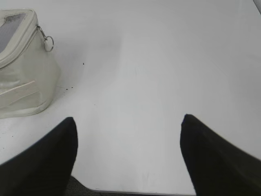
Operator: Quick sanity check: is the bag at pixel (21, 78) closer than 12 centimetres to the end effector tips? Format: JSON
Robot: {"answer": false}
